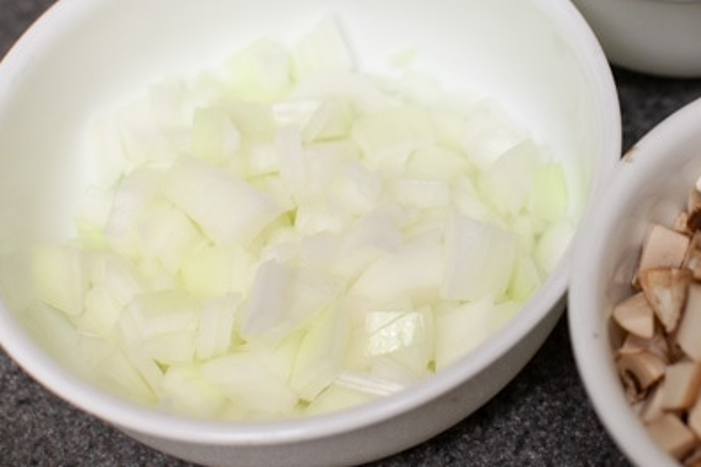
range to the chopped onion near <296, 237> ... 40.2 cm.
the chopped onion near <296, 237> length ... 11.9 cm.
